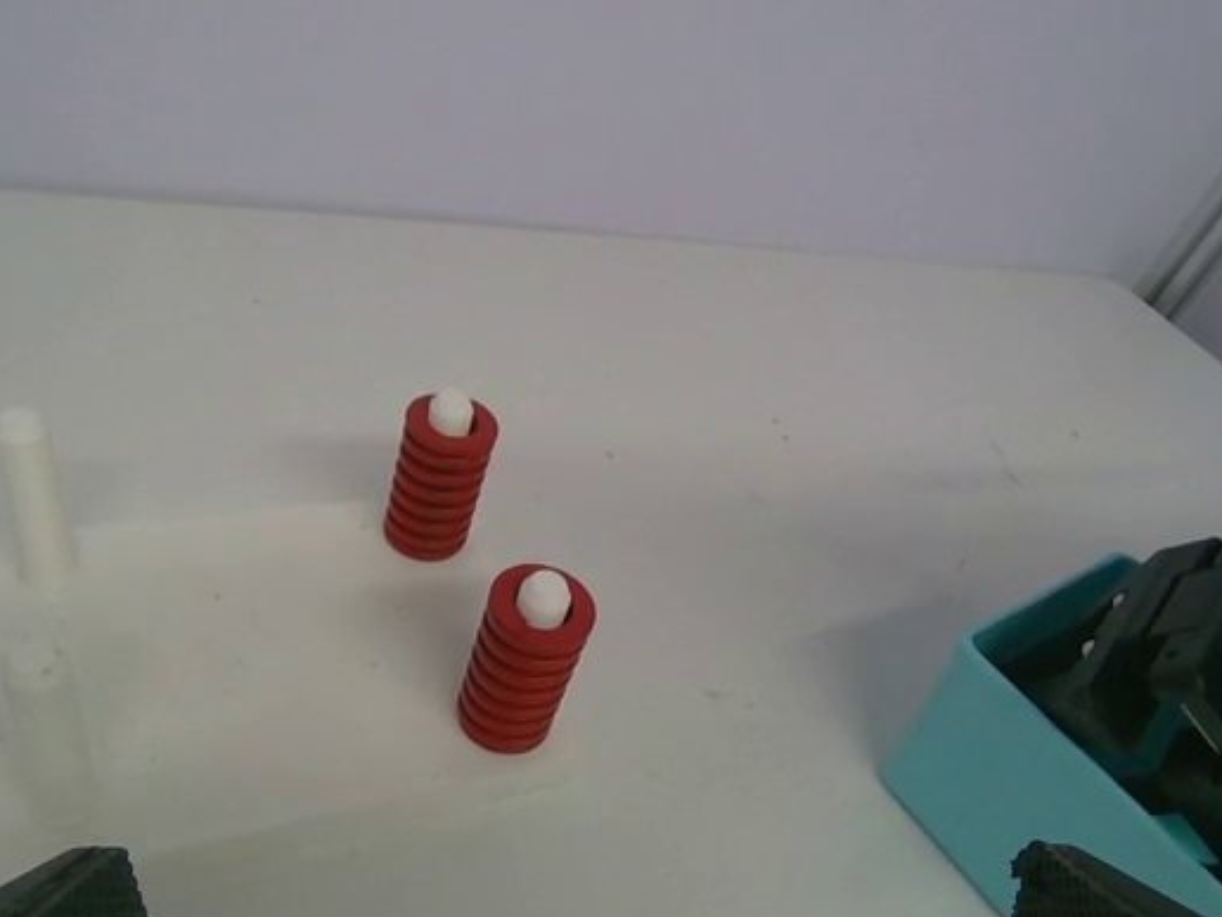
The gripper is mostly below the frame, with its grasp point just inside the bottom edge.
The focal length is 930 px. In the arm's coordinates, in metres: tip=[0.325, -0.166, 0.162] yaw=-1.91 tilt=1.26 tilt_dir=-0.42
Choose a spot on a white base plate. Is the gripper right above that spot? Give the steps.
White base plate: at (233, 676)
Spot straight below the gripper: below the image
Offset right in the image ≈ -0.066 m
Offset up in the image ≈ 0.130 m
Image right, in the arm's axes = (cos(yaw), sin(yaw)) = (cos(-1.91), sin(-1.91)) = (-0.333, -0.943)
Image up, in the arm's axes = (-sin(yaw), cos(yaw)) = (0.943, -0.333)
Move = offset right × image right + offset up × image up = -0.066 × (-0.333, -0.943) + 0.130 × (0.943, -0.333) = (0.145, 0.019) m
New position = tip + move = (0.325, -0.166) + (0.145, 0.019) = (0.470, -0.147) m
Distance to move = √(0.145² + 0.019²) = 0.146 m
Lined up (within 0.02 m)? 0.146 ≥ 0.02, so no
